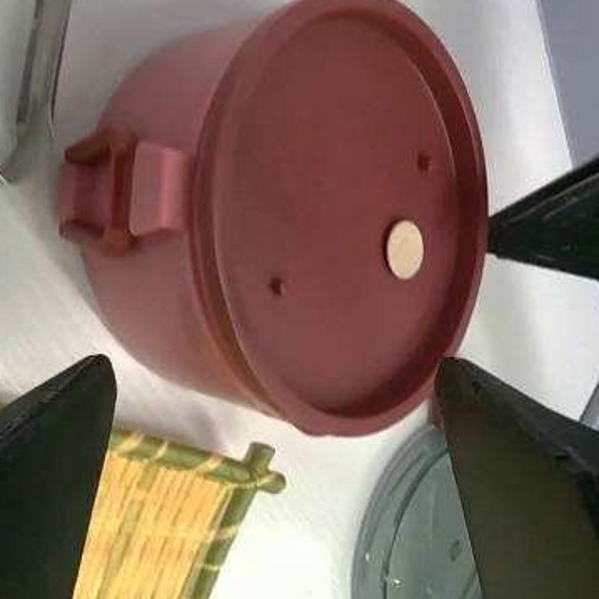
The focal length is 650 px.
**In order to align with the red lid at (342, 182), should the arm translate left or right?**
Looks like right.

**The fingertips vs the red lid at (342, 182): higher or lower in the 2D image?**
In the 2D image, the fingertips appear lower than the red lid at (342, 182).

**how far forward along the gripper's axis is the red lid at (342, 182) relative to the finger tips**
Approximately 0.083 m.

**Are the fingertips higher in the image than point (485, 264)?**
No.

